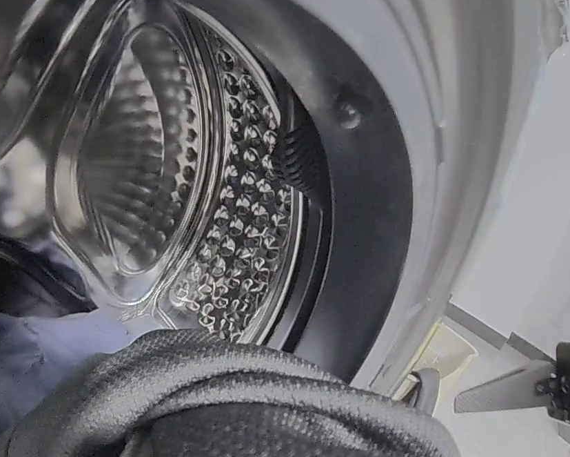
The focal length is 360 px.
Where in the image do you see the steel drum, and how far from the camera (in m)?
[109, 161], 0.345 m

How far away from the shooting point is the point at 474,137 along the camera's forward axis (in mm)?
186

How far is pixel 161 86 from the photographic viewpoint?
1.194ft

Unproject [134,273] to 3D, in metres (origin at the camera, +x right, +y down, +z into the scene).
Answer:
(-0.192, 0.059, 0.430)

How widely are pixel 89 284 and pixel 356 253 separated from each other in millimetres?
331

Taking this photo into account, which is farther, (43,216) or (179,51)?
(179,51)

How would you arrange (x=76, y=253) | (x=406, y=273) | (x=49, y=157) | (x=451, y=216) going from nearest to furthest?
(x=406, y=273)
(x=451, y=216)
(x=49, y=157)
(x=76, y=253)

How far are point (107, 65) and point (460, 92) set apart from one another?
30.5cm

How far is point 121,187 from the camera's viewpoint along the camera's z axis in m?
0.371

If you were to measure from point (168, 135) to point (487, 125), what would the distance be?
12.85 inches

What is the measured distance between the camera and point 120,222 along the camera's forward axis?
386 mm

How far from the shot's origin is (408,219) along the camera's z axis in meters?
0.148

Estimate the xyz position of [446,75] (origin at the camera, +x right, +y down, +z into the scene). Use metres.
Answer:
(0.068, -0.061, 0.140)

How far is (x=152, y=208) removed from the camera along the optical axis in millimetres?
418

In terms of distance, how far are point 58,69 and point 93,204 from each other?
146 mm

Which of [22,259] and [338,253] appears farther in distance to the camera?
[22,259]

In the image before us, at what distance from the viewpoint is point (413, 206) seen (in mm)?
141

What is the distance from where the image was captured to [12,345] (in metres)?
0.239
